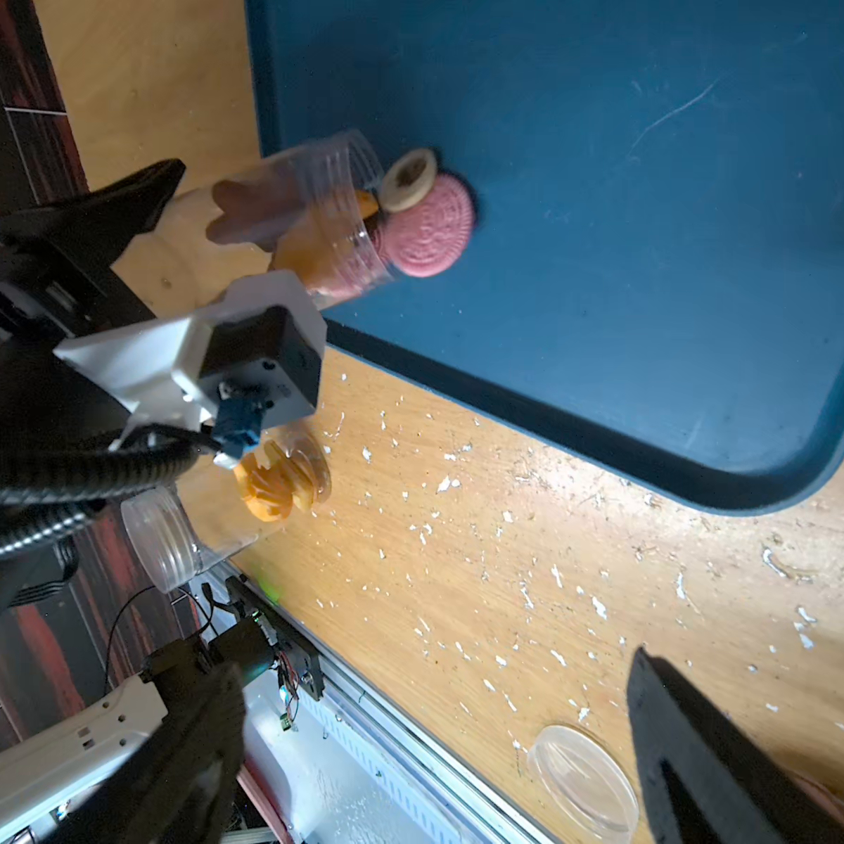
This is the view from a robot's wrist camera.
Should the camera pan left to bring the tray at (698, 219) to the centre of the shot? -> no
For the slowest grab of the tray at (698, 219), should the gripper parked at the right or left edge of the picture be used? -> left
